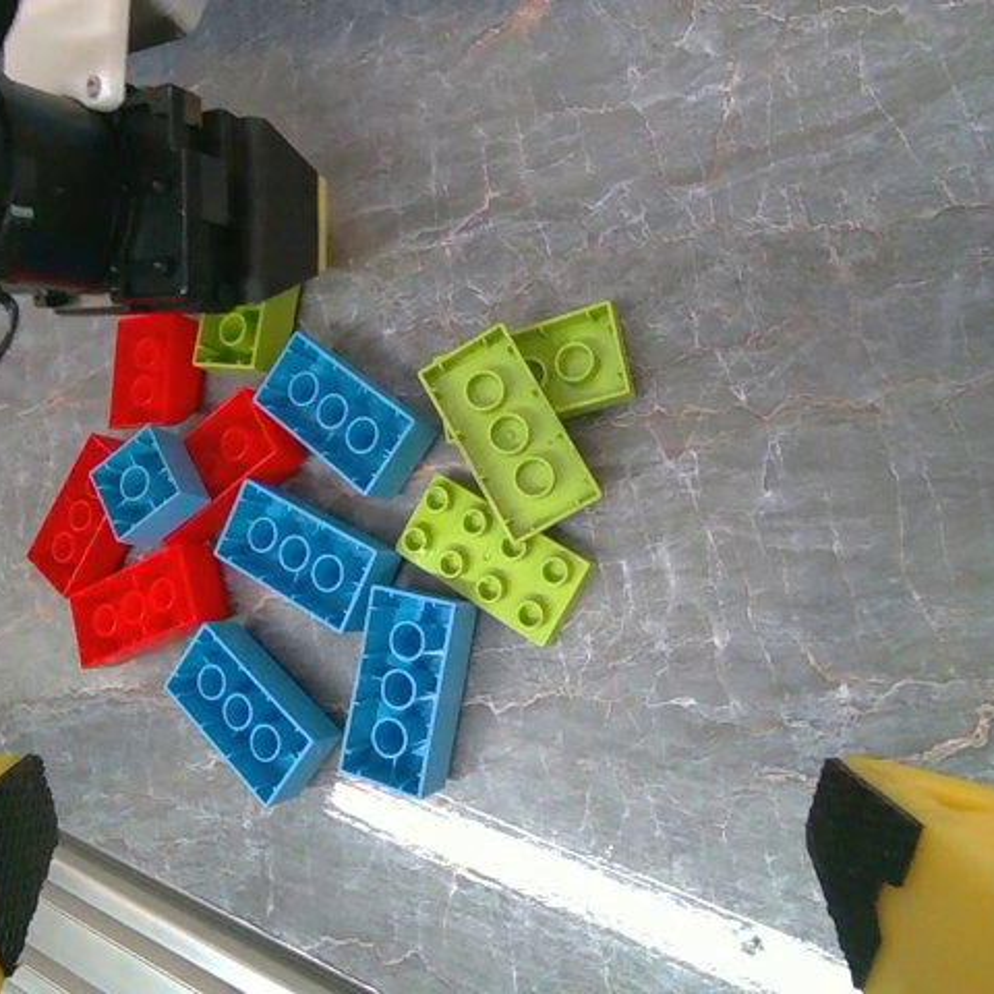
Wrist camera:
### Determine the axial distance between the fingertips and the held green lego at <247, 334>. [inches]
9

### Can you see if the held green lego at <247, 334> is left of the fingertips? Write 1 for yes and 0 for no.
1

